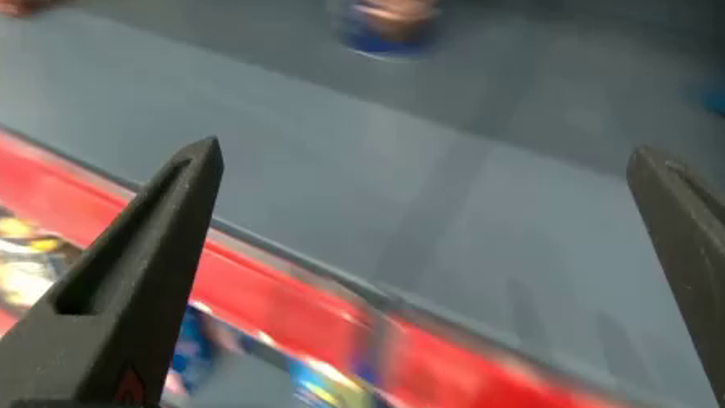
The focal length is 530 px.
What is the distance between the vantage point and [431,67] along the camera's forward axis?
0.374 metres

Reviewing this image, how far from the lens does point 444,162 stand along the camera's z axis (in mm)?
309

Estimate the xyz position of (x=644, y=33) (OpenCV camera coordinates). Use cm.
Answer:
(22.2, -13.4, 39.8)

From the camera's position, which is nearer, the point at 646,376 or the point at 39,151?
the point at 646,376

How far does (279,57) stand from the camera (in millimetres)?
386

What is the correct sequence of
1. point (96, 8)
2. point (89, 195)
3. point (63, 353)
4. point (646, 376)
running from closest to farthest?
point (63, 353)
point (646, 376)
point (89, 195)
point (96, 8)

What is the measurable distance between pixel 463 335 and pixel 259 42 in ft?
0.881

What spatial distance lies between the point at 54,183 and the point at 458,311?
25.2 cm

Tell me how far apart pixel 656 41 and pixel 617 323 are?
0.258 metres

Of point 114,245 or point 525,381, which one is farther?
point 525,381

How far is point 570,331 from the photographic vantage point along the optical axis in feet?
0.787

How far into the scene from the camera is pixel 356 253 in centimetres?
26.9

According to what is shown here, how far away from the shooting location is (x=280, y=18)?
16.64 inches

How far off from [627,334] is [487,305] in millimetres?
62

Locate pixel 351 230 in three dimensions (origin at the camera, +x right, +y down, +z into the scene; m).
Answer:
(-0.005, 0.014, 0.278)

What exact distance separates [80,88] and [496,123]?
28.3 cm

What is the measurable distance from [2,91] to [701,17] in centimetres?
51.2

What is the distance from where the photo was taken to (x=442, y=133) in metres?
0.327

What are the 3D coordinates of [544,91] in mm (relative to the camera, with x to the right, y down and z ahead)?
(124, -77, 353)

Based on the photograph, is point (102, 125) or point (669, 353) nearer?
point (669, 353)

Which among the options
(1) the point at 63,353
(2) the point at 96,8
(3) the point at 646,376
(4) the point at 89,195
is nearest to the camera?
(1) the point at 63,353

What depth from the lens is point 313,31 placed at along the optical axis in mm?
408

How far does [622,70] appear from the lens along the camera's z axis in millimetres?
368
